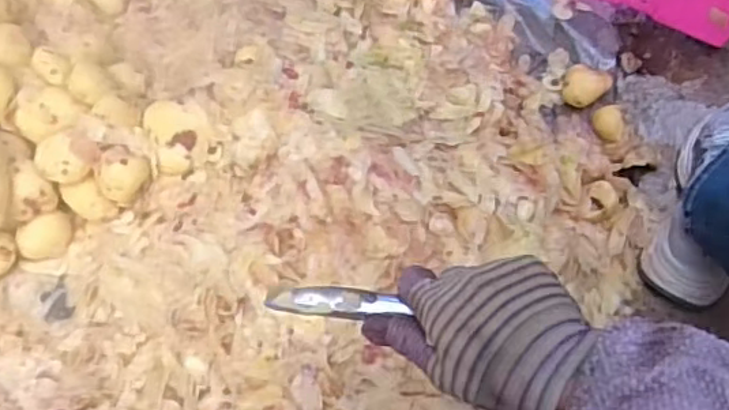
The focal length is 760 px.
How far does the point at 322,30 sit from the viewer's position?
928 mm

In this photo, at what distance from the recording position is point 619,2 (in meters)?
0.972

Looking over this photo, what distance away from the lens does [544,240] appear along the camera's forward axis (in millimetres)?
734

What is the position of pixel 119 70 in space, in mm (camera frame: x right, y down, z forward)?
(-283, -159, 917)

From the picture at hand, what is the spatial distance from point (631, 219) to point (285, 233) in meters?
0.385

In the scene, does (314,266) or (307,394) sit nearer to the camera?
(307,394)

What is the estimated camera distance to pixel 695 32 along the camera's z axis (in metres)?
0.932

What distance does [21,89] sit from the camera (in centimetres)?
87.5

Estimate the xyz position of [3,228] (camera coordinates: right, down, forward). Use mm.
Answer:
(-388, 24, 866)

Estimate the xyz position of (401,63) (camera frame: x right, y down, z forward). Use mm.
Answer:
(48, -175, 929)

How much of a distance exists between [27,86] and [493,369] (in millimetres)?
683

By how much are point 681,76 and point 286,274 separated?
590 millimetres

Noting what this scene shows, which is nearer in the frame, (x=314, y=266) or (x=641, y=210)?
(x=314, y=266)

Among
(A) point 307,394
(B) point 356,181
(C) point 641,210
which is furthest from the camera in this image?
(C) point 641,210

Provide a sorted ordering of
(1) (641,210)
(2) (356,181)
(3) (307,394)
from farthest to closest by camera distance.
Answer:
(1) (641,210)
(2) (356,181)
(3) (307,394)

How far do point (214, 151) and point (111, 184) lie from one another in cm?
11.7

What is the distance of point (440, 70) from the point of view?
0.933 metres

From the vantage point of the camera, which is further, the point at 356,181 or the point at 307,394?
the point at 356,181

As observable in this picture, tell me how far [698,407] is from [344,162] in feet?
1.596

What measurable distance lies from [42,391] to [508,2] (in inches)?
28.83

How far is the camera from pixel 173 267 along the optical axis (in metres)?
0.812

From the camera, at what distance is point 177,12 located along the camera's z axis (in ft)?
3.243

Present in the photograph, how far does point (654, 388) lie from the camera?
0.364m
